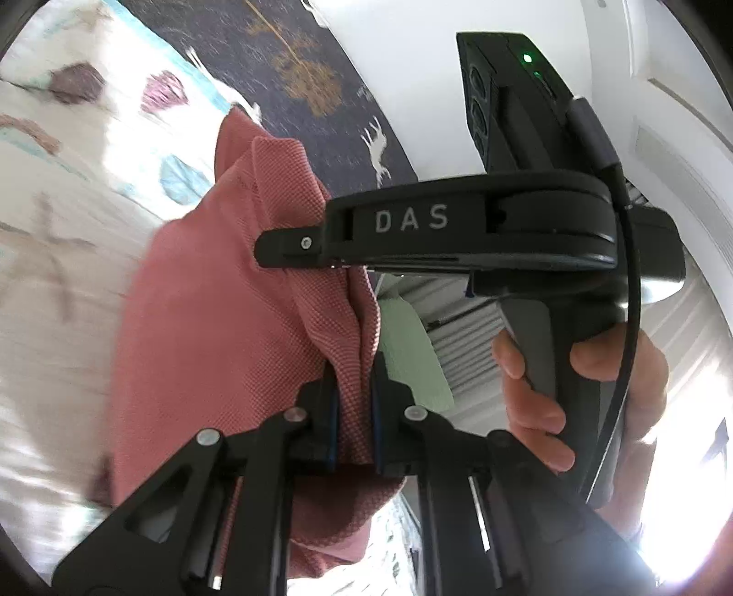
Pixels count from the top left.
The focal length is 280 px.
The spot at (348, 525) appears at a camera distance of 0.08 meters.
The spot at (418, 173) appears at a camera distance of 1.19 meters.
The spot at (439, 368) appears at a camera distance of 1.14 meters.
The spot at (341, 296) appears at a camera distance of 0.11 meters.
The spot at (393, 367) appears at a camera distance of 1.04 meters.
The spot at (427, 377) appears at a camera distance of 1.09 meters.
